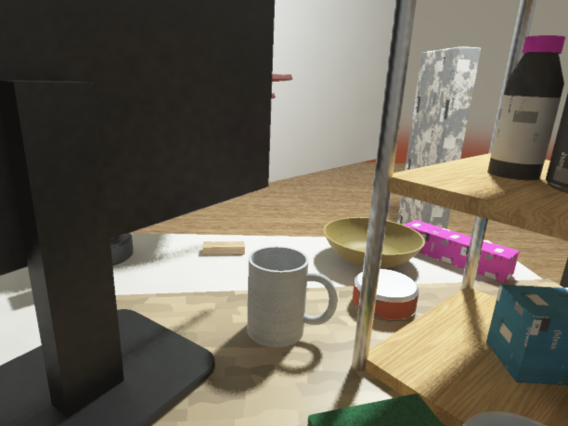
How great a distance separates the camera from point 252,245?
0.727m

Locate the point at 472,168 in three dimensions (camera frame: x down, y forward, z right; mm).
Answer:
(-46, 409, 193)

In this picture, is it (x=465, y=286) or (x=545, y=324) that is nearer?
(x=545, y=324)

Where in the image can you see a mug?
[282,296]

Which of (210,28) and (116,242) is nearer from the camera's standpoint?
(210,28)

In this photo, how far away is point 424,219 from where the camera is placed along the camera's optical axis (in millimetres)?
2084

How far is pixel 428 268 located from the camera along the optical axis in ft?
2.196

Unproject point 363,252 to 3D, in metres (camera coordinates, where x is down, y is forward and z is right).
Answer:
(0.061, 0.608, 0.120)

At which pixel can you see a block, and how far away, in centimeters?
(223, 248), 67.8 centimeters

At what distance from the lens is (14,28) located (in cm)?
26.5

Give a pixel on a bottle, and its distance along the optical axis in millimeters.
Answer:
(528, 110), 350 millimeters

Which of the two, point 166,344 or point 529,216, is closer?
point 529,216

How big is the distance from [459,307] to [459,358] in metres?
0.111

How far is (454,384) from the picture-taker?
389mm

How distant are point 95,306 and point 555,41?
0.446m

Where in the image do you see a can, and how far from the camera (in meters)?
(391, 296), 0.503 meters

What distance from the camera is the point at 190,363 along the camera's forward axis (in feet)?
1.331

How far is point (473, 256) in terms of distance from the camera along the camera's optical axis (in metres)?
0.559

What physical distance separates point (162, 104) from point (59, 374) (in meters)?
0.250

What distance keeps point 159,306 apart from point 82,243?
22.9cm

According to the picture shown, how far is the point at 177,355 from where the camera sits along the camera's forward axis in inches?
16.41
